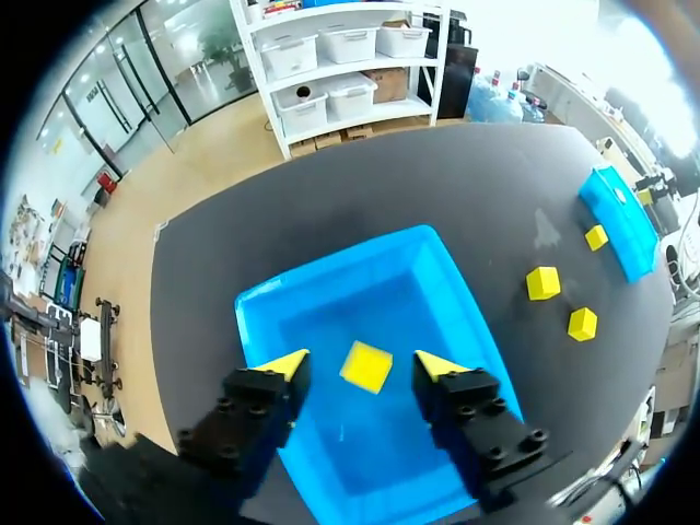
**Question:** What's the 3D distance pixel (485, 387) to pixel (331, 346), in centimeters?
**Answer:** 16.2 cm

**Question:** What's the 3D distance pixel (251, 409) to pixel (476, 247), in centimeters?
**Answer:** 26.5 cm

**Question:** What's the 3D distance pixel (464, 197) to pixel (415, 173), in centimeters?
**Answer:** 7.6 cm

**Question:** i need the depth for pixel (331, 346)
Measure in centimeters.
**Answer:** 21.0 cm

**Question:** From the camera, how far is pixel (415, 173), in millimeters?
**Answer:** 298 mm

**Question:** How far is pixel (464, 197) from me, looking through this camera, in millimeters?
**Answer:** 278 mm

